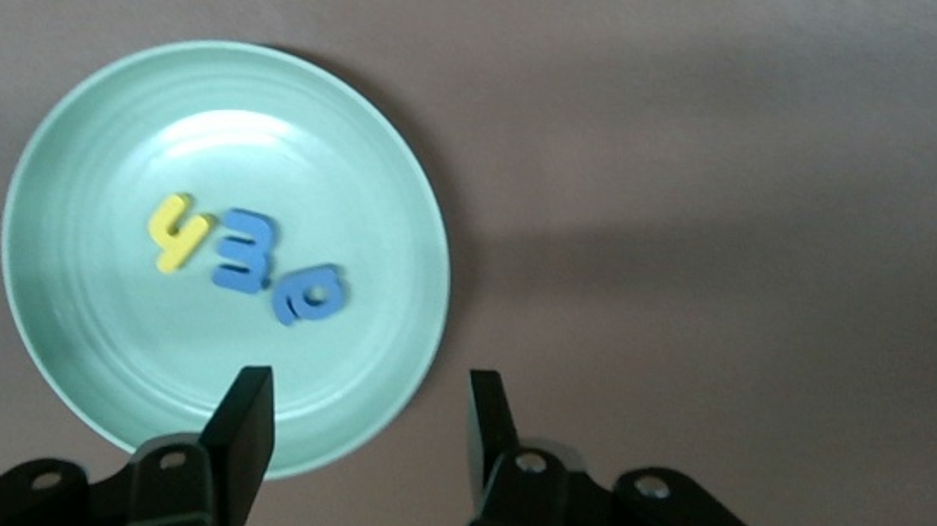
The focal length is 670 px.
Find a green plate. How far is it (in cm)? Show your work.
Position in the image: (227, 126)
Edges: (6, 213), (447, 294)
Apparent size = √((447 − 6)² + (294 − 213)²) = 448 px
Physical size ≈ 19.9 cm
Depth = focal length × physical size ÷ apparent size = 670 × 19.9 ÷ 448 = 29.8 cm
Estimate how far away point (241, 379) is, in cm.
15.1
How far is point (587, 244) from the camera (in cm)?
30.7
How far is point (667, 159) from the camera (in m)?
0.300
